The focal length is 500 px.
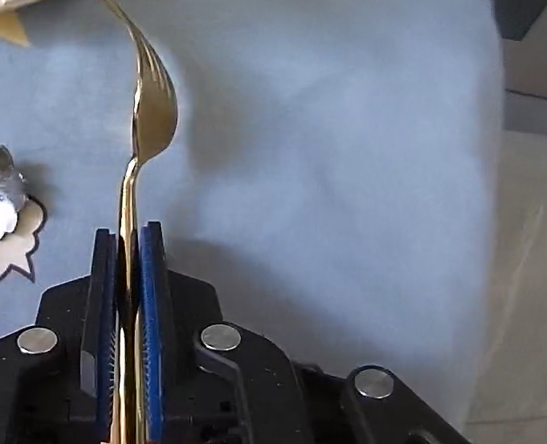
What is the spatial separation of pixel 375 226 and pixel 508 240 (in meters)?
0.687

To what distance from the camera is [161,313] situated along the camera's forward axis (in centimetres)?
8.8

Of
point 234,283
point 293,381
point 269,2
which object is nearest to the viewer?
point 293,381

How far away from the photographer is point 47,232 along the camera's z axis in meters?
0.131

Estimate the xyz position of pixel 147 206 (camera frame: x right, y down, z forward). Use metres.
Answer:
(-0.035, -0.004, 0.136)

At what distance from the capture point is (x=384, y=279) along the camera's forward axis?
0.452ft

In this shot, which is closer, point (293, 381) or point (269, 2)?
point (293, 381)

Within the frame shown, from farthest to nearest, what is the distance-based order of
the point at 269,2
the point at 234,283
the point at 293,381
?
the point at 269,2, the point at 234,283, the point at 293,381

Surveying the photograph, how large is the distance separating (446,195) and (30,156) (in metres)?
0.128

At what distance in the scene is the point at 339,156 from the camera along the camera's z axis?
146 mm

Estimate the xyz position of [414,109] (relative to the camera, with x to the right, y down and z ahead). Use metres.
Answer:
(0.046, -0.033, 0.152)

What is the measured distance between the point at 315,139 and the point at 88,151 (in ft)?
0.223

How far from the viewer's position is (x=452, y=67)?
0.158 meters

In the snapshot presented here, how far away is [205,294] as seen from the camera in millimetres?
100

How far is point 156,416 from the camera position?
73 millimetres

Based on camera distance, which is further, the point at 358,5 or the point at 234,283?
the point at 358,5

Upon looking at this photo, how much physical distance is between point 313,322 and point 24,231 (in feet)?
0.281

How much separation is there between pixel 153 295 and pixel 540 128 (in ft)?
2.640

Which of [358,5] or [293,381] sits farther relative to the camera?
[358,5]

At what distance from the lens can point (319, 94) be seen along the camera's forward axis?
15.0cm

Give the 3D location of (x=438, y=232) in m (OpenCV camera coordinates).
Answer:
(0.050, 0.005, 0.143)

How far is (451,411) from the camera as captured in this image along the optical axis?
13.1cm
